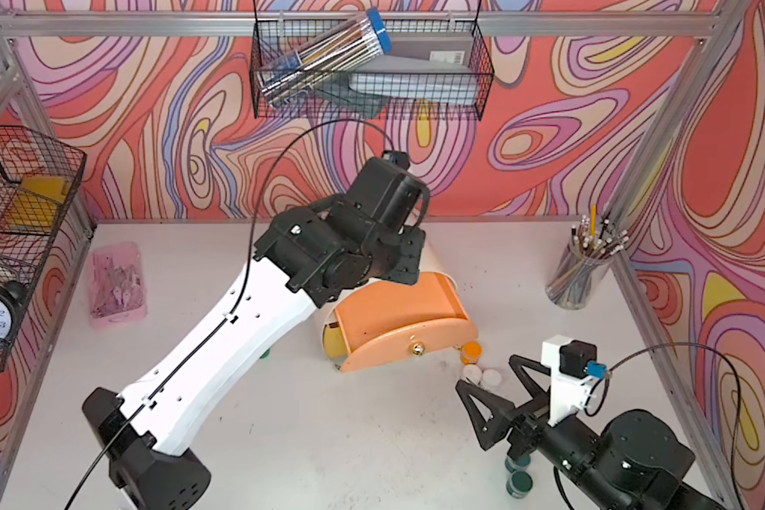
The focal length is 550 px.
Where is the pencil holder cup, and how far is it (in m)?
(593, 242), 0.968 m
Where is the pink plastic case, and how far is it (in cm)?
(115, 287), 109.1 cm
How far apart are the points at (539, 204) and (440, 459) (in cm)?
65.0
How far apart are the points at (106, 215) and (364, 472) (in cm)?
80.3
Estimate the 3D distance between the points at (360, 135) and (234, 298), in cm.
71.6
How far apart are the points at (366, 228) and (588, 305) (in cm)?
75.1
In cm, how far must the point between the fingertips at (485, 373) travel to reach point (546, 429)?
10.6
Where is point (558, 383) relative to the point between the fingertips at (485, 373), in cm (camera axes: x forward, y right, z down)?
-10.5, 4.7, -0.9
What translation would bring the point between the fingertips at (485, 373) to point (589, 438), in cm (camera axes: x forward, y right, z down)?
-10.1, 8.3, 5.1
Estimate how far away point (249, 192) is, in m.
1.205
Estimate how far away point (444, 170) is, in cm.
117.4
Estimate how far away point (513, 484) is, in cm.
83.6
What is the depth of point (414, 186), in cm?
52.1
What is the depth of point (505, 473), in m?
0.878
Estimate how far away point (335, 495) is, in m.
0.854
